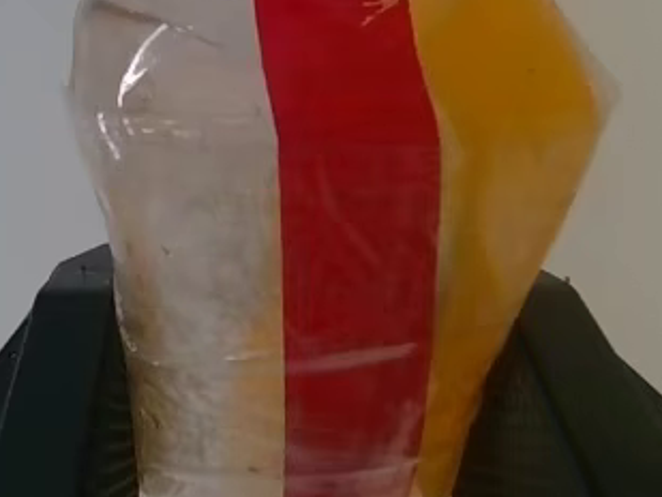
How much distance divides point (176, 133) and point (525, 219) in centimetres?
2.8

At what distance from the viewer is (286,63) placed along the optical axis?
2.45 inches

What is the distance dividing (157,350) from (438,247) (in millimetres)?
24

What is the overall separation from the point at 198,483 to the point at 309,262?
0.03 m

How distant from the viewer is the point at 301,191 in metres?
0.06

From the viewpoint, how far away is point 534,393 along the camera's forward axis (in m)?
0.07

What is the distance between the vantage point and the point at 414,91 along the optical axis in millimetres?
62

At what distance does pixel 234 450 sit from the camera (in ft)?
0.24

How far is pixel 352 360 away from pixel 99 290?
0.93 inches

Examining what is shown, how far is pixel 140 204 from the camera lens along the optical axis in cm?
6.5

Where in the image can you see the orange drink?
[500, 144]

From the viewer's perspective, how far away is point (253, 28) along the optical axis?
63 mm

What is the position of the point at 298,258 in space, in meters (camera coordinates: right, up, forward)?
(-0.002, -0.001, 0.064)

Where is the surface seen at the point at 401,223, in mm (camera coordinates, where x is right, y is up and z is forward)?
(5, 2, 63)

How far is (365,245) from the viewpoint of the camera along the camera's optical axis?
64mm
